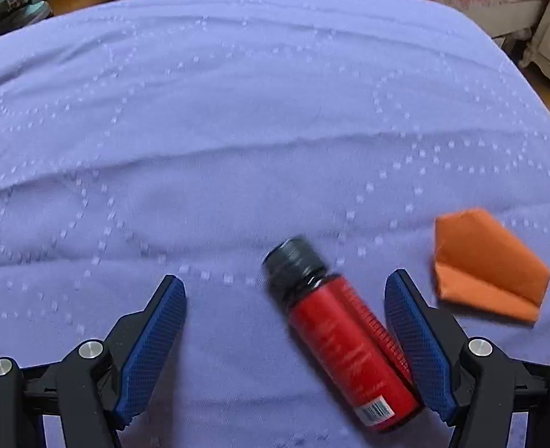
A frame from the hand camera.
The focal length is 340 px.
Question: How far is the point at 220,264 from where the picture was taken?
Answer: 5.0 inches

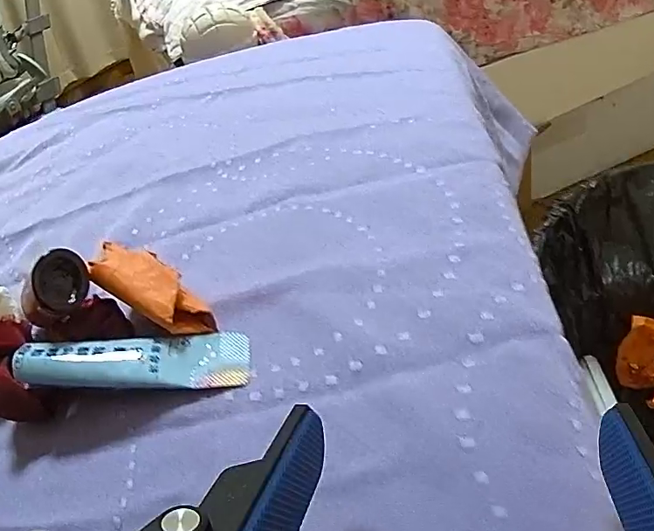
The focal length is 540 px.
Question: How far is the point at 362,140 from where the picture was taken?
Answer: 10.4 inches

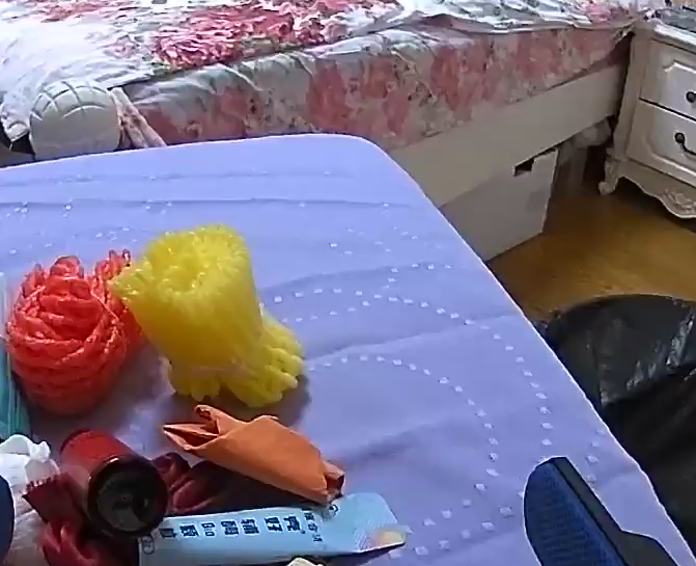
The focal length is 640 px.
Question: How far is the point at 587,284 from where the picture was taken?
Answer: 57.0 inches

